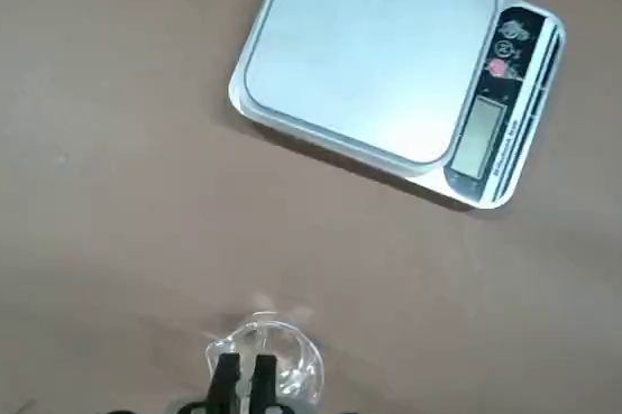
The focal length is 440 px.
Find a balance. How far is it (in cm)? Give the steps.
Position in the image: (384, 70)
Opposite edges: (263, 4), (541, 112)
Size in the image = sqrt((541 - 263)^2 + (112 - 4)^2) = 298 px
Physical size ≈ 19.9 cm
Distance = focal length * physical size / size in the image = 440 * 19.9 / 298 = 29.4 cm
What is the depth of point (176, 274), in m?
0.30
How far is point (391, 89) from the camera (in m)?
0.28
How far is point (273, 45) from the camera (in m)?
0.28
